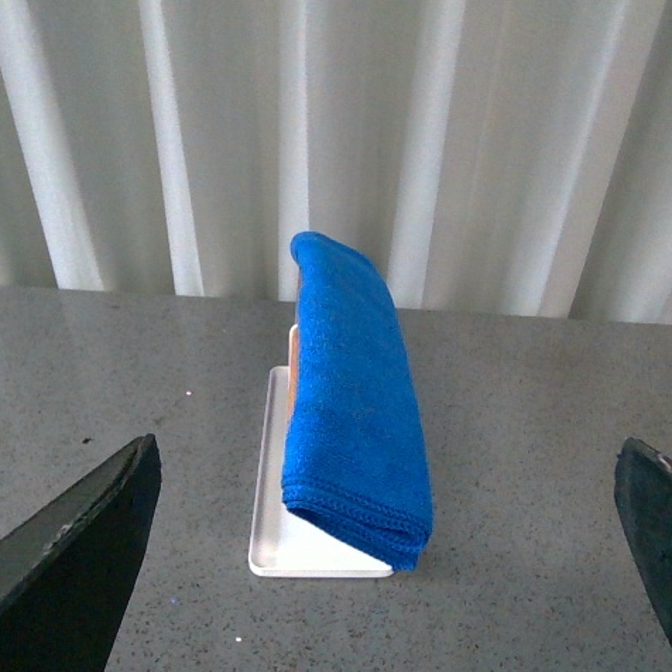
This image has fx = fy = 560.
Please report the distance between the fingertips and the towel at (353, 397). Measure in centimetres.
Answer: approximately 25.6 cm
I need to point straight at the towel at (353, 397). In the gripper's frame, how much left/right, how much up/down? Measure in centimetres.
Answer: 0.5 cm right / 13.9 cm down
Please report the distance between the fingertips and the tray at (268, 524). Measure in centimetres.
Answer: approximately 35.8 cm
